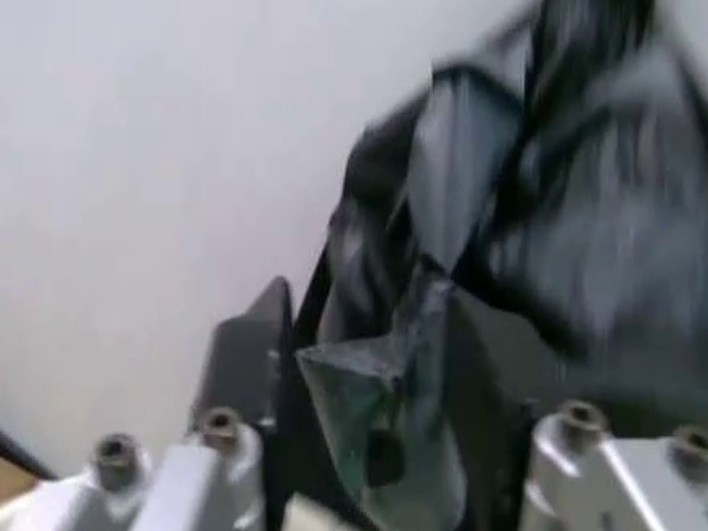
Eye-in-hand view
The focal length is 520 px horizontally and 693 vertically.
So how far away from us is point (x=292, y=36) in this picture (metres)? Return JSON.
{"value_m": 0.498}

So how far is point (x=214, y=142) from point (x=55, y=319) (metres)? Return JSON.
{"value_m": 0.293}

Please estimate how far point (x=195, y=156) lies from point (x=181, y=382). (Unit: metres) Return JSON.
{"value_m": 0.182}

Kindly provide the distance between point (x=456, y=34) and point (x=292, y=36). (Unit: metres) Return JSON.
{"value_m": 0.153}

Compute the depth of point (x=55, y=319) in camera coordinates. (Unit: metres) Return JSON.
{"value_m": 0.629}

